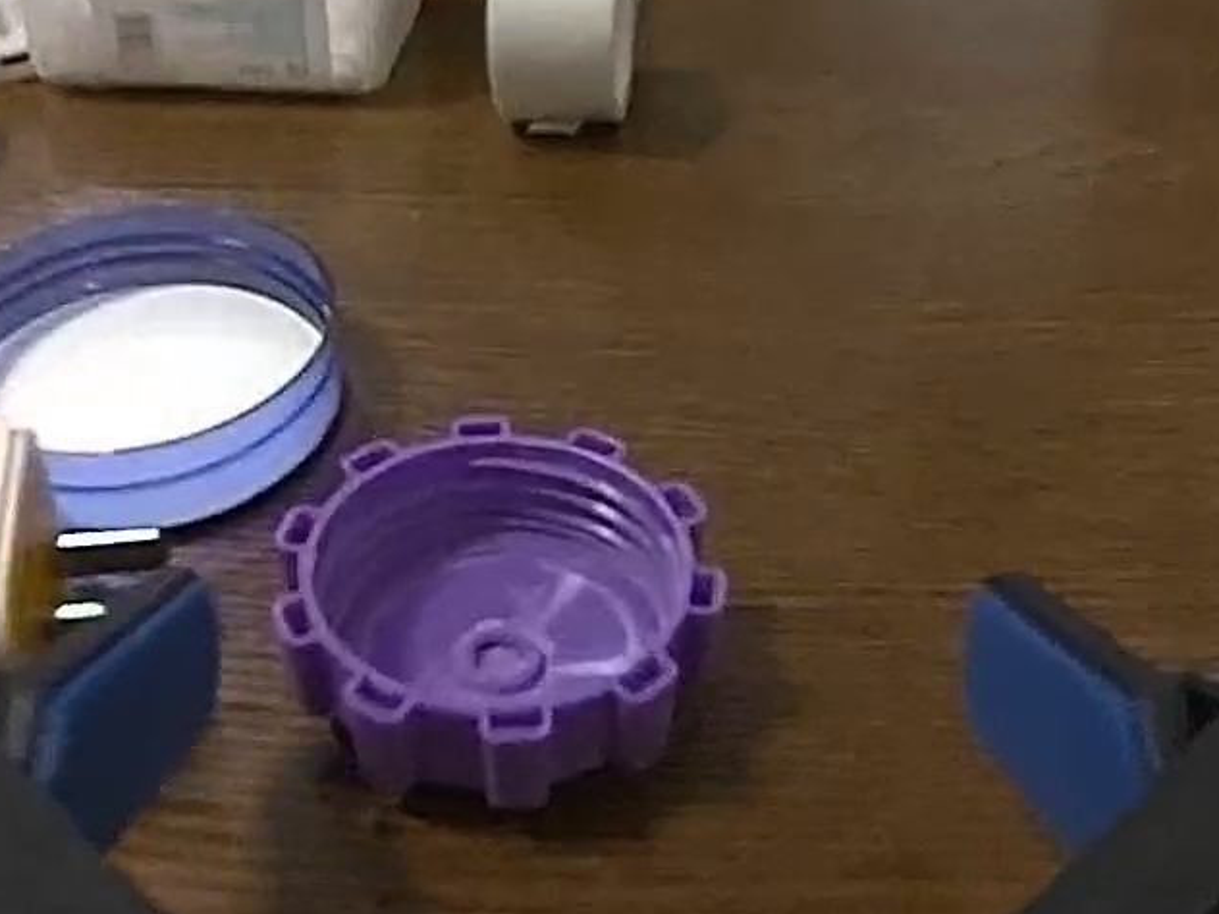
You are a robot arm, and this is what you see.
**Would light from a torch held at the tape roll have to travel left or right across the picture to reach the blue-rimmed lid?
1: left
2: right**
1

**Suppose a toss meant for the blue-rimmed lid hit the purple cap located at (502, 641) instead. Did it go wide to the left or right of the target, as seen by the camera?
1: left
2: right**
2

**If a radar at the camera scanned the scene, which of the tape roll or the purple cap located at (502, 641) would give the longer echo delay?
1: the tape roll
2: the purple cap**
1

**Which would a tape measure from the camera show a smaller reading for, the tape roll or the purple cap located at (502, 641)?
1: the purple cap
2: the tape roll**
1

